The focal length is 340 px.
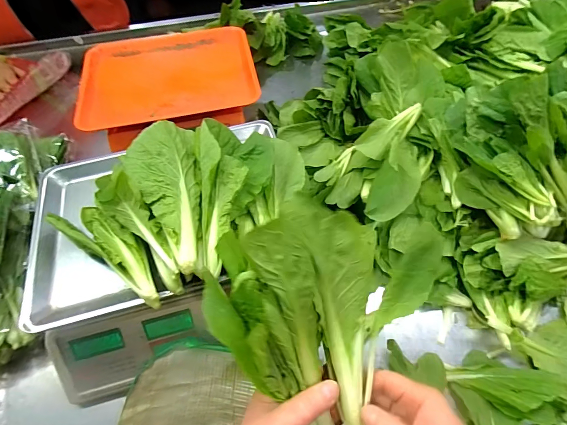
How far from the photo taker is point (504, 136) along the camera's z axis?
44.6cm

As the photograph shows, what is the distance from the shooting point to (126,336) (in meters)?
0.414

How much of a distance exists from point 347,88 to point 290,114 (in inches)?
4.22

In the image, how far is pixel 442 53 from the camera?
0.609 meters

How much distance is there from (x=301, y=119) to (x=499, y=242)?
0.358 metres

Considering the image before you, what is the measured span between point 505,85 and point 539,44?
187 mm

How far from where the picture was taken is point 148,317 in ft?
1.359

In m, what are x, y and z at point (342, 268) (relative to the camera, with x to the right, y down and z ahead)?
(0.052, 0.049, 0.299)

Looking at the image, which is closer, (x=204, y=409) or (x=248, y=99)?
(x=204, y=409)

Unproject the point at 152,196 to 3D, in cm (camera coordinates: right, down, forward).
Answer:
(-14.8, -1.8, 38.4)

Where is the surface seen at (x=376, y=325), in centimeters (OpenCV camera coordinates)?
(8.4, 10.3, 30.6)

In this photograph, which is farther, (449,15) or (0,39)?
(0,39)

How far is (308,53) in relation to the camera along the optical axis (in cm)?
78.0

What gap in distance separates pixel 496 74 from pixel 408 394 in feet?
1.758

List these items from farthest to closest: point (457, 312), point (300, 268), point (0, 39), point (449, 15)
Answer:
1. point (0, 39)
2. point (449, 15)
3. point (457, 312)
4. point (300, 268)

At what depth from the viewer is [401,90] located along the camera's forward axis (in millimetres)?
555

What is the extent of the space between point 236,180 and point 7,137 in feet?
1.255

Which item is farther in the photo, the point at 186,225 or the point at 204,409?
the point at 204,409

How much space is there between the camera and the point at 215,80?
1.942 feet

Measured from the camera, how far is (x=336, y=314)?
29.6 cm

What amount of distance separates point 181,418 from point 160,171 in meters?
0.302

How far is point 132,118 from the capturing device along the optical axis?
0.539 m

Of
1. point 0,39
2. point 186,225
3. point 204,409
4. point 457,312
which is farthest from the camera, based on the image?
point 0,39
